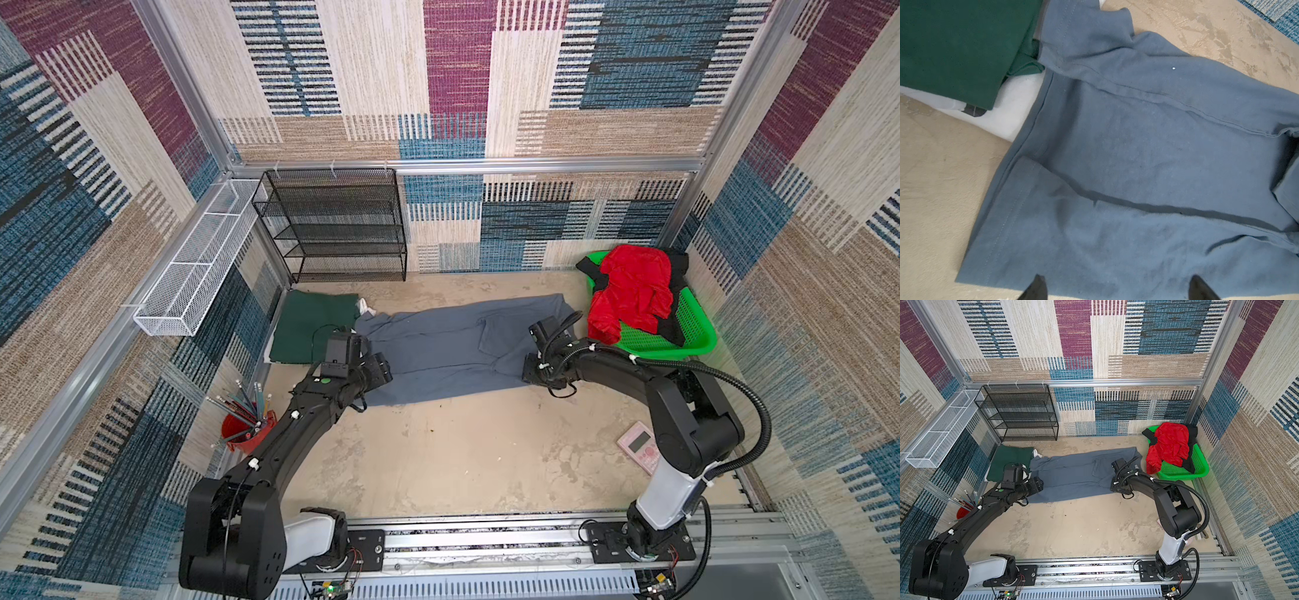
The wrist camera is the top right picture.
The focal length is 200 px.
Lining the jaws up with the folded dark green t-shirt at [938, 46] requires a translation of 13 centimetres to the left and 10 centimetres up.
